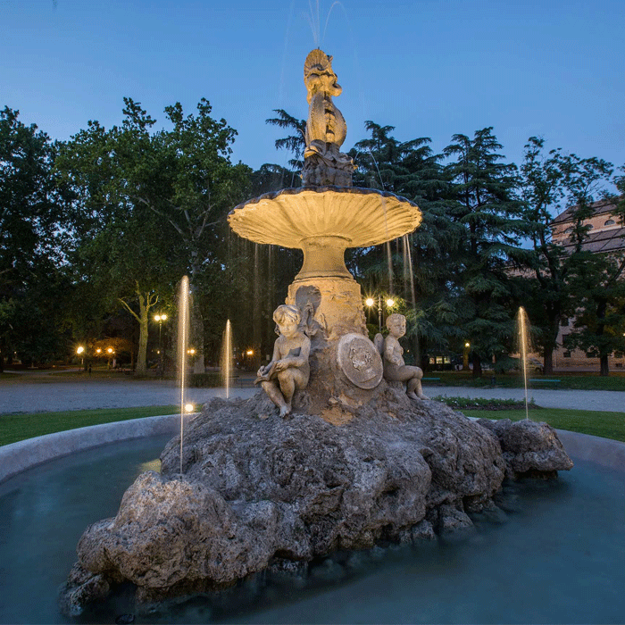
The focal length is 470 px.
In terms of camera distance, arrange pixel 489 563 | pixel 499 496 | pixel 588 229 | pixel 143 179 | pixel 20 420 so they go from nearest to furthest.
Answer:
pixel 489 563 < pixel 499 496 < pixel 20 420 < pixel 143 179 < pixel 588 229

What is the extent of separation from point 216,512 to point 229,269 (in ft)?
63.1

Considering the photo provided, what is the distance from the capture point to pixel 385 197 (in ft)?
16.6

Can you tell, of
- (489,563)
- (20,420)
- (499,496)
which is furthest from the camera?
(20,420)

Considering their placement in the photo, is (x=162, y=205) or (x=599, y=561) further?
(x=162, y=205)

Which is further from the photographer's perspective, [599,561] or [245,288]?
[245,288]

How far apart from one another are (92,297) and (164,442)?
74.5 ft

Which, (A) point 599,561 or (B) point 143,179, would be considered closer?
(A) point 599,561

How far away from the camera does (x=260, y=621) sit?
9.05ft

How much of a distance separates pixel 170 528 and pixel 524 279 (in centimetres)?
2555

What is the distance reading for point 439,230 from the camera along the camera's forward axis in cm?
2370

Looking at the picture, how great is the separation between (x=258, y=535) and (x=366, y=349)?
8.61ft

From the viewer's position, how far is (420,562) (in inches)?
140

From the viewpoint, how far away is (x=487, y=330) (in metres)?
22.6

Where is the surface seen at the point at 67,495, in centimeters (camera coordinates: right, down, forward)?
(-258, 193, 490)

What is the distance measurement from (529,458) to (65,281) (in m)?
27.3

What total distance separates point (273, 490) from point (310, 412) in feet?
4.26

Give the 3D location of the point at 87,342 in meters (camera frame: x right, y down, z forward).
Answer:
(-18.15, 2.42, 37.69)

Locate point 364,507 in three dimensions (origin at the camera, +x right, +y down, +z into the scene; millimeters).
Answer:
(419, 1565, 3740)

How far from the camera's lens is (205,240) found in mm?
23922

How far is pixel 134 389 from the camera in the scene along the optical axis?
1978cm

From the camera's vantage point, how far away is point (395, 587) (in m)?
3.15

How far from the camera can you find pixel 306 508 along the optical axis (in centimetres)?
365
